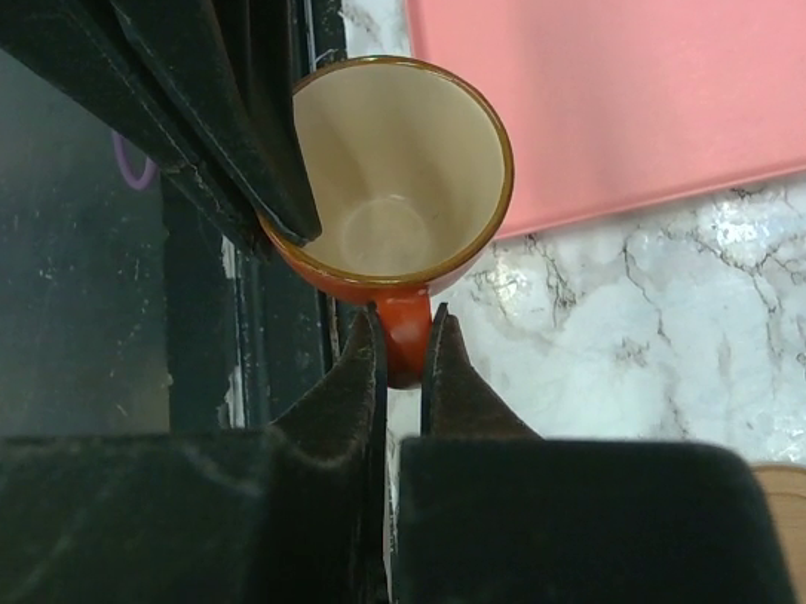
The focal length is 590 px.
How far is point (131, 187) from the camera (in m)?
0.43
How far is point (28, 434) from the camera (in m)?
0.44
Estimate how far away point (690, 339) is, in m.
0.28
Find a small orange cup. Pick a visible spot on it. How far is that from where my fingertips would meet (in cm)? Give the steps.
Where the fingertips would meet: pixel (415, 328), depth ≈ 14.9 cm
Small orange cup: pixel (407, 147), depth ≈ 17.0 cm
Forward = object depth − fingertip depth = 17.0 − 14.9 = 2.1 cm
Right of the fingertips ≈ -0.3 cm
Down from the fingertips ≈ -5.0 cm
Straight-line distance = √(forward² + right² + down²) = √(2.1² + (-0.3)² + (-5.0)²) = 5.4 cm
